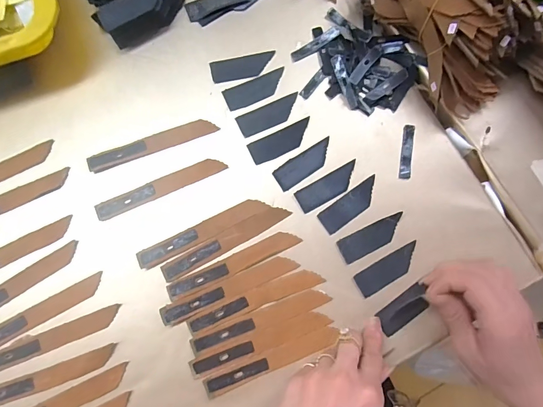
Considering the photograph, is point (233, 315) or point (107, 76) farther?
point (107, 76)

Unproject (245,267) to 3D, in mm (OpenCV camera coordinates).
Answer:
(-24, 58, 327)

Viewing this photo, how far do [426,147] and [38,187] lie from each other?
0.37 m

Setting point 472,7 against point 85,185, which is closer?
point 472,7

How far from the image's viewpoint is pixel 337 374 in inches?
10.04

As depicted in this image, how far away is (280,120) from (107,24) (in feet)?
0.60

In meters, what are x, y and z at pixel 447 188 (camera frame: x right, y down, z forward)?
(0.165, -0.015, 0.342)

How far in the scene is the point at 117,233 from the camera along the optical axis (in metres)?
0.33

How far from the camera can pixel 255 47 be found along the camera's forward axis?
36.7 cm

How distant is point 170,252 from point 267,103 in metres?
0.17

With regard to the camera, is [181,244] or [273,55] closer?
[181,244]

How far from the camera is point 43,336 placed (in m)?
0.32

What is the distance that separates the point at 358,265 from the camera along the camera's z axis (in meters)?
0.33

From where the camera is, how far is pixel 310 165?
34.6cm

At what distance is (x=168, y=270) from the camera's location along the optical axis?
1.070 feet

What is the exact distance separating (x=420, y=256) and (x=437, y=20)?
20.7 cm

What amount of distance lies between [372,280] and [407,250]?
1.67 inches

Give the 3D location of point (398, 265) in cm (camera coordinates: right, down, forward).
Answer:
(11.6, 5.7, 33.1)

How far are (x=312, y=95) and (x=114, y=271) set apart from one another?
250 millimetres

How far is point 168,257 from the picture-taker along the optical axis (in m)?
0.33

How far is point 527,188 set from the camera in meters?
0.34
